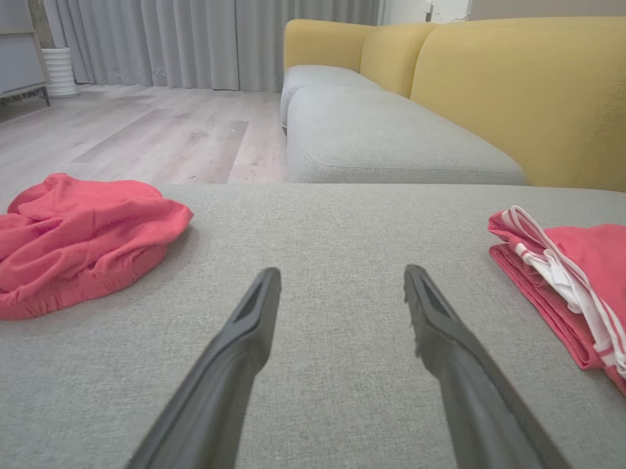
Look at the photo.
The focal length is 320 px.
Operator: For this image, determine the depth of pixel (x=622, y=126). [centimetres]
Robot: 60.1 cm
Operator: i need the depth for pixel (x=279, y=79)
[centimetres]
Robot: 360.9 cm
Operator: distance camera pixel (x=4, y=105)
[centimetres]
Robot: 252.6 cm
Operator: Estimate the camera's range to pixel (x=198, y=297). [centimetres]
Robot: 26.1 cm
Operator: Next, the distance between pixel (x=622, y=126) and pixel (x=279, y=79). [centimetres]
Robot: 349.9 cm
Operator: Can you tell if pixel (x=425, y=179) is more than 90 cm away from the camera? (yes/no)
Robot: No
